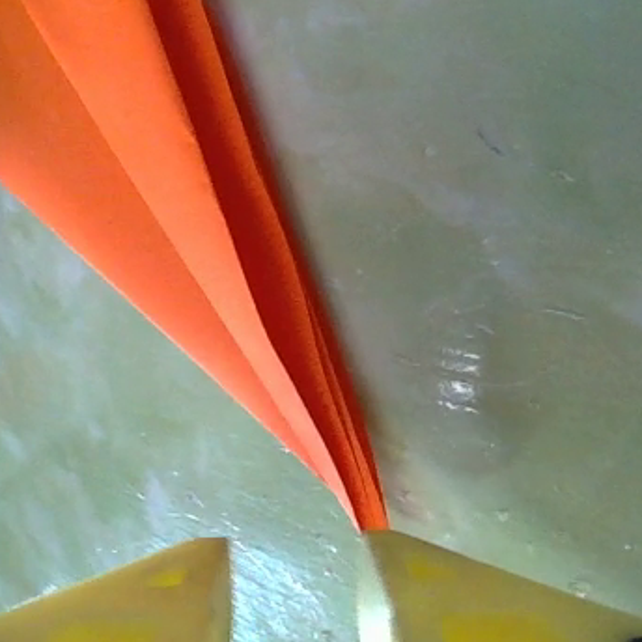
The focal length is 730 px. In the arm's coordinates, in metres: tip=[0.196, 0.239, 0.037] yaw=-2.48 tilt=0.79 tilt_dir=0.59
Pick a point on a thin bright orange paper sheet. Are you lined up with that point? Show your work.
Thin bright orange paper sheet: pixel (94, 92)
Where the gripper would land if it went straight down: (420, 476)
Gap right in the picture: about -0.069 m
Gap up in the picture: about 0.053 m
Picture right, in the arm's axes = (cos(yaw), sin(yaw)) = (cos(-2.48), sin(-2.48)) = (-0.789, -0.614)
Picture up, in the arm's axes = (-sin(yaw), cos(yaw)) = (0.614, -0.789)
Move = gap right * picture right + gap up * picture up = -0.069 * (-0.789, -0.614) + 0.053 * (0.614, -0.789) = (0.087, 0.001) m
Goal = tip + move = (0.196, 0.239) + (0.087, 0.001) = (0.283, 0.240) m
Length of the move = sqrt(0.087^2 + 0.001^2) = 0.087 m
Lined up (within 0.02 m)? 0.087 >= 0.02, so no
